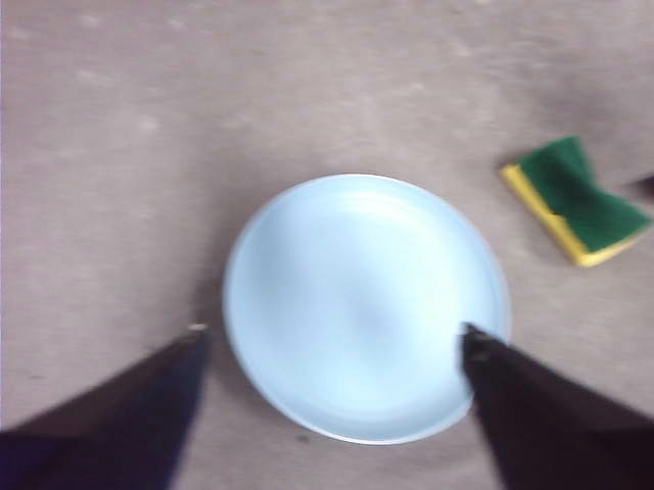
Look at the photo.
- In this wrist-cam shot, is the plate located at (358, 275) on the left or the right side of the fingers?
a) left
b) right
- b)
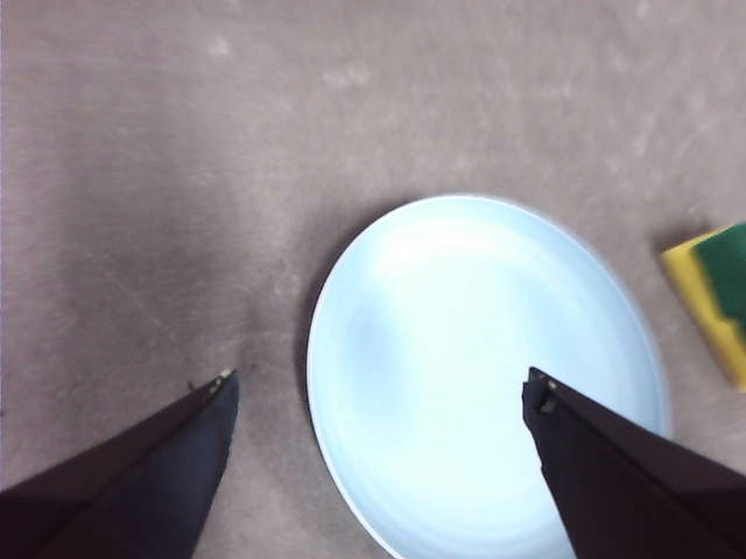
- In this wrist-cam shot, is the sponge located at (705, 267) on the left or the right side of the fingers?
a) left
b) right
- b)
